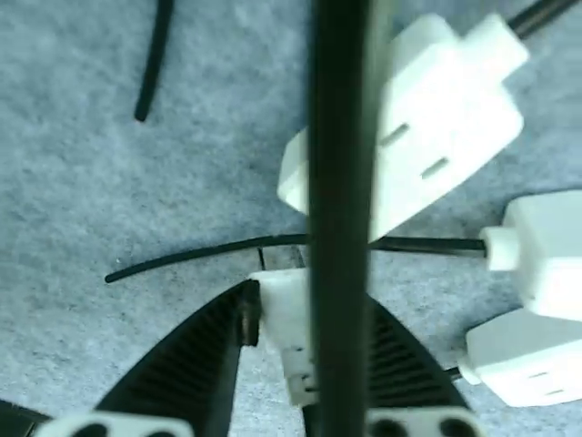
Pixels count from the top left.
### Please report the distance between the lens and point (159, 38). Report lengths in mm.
around 92 mm

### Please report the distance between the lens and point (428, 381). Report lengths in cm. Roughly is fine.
around 9 cm

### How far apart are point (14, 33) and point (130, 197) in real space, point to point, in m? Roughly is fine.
around 0.05 m

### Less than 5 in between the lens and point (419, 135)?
yes

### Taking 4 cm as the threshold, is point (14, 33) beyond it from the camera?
yes

